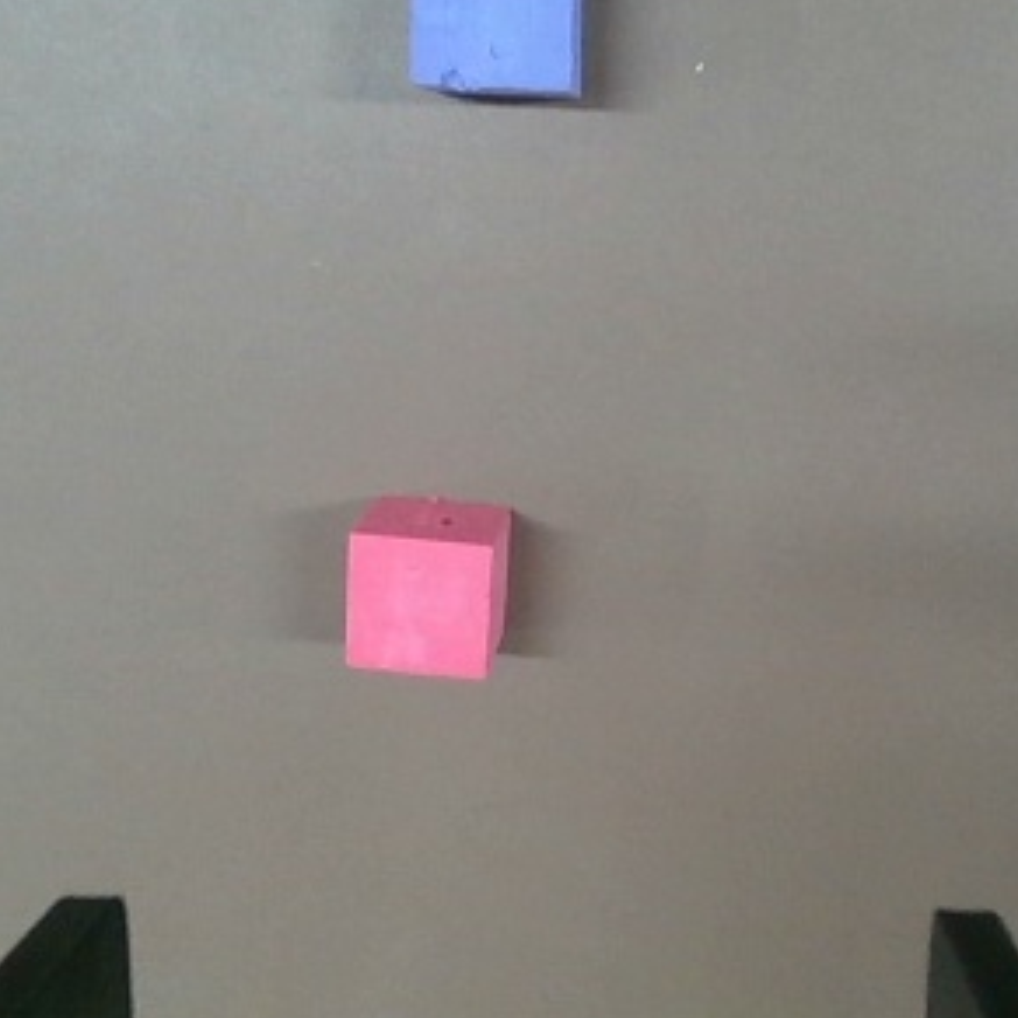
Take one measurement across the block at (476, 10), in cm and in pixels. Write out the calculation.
Actual size ≈ 6.4 cm
Endpoints: (411, 10), (582, 10)
Size in the image = 582 - 411 = 171 px
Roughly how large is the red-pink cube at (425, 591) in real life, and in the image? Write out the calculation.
Actual size ≈ 7.7 cm
Endpoints: (421, 672), (431, 497)
Size in the image = √((431 - 421)² + (672 - 497)²) = 175 px
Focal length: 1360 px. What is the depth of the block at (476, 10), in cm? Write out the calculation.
Distance = focal length × actual size / size in the image = 1360 × 6.4 / 171 = 50.9 cm
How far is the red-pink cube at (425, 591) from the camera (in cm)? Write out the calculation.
Distance = focal length × actual size / size in the image = 1360 × 7.7 / 175 = 59.8 cm
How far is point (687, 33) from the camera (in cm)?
56.0
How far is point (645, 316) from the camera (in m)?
0.587
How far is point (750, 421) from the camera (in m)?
0.596
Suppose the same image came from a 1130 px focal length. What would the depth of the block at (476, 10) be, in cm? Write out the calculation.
Distance = focal length × actual size / size in the image = 1130 × 6.4 / 171 = 42.3 cm
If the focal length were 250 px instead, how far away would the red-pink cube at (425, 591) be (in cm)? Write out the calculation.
Distance = focal length × actual size / size in the image = 250 × 7.7 / 175 = 11.0 cm
